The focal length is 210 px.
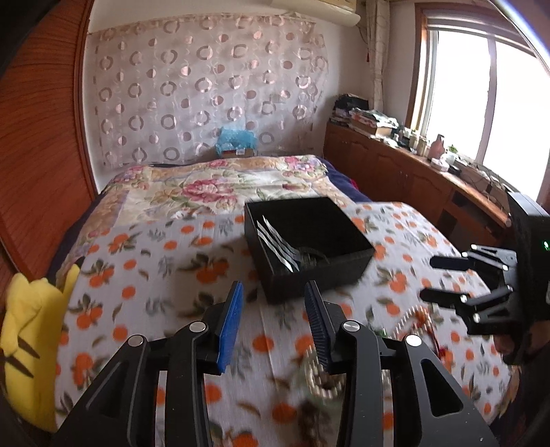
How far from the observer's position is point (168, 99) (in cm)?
142.1

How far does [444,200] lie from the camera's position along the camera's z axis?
0.998 metres

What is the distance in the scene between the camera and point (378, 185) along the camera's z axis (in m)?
1.558

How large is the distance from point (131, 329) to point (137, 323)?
11 mm

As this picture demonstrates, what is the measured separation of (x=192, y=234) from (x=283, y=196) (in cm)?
76.4

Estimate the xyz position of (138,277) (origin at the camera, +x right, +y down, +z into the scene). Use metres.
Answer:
(-0.176, 0.056, 0.228)

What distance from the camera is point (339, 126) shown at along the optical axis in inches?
73.67

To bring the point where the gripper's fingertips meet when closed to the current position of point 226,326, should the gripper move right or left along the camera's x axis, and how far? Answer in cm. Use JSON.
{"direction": "left", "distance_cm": 2.0}

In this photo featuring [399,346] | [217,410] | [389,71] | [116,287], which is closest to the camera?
[399,346]

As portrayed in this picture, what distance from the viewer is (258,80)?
1578 mm

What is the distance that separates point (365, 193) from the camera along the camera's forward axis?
1723 mm

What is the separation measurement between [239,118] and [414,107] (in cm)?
167.2

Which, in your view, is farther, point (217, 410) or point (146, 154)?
point (146, 154)

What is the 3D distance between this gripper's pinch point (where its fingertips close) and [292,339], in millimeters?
96

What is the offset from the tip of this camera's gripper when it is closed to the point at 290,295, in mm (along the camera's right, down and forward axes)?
(17, 31, 89)

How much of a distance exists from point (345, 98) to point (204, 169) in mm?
1610

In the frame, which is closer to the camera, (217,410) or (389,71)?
(217,410)

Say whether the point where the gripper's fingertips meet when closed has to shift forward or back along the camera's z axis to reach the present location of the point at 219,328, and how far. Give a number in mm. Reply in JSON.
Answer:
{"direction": "back", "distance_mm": 52}

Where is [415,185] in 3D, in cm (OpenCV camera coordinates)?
(97.9, -33.8, 120.7)

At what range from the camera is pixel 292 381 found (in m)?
0.158

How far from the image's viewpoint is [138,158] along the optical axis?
5.355ft

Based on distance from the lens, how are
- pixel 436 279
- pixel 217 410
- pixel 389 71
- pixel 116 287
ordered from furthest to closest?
pixel 389 71, pixel 436 279, pixel 116 287, pixel 217 410

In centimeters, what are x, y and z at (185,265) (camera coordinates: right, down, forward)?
(-11.5, 4.1, 25.4)

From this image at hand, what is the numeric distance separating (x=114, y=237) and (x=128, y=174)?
1.051 meters

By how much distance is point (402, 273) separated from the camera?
0.898 ft

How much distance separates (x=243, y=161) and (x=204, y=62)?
43.44 inches

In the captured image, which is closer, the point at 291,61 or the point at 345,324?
the point at 345,324
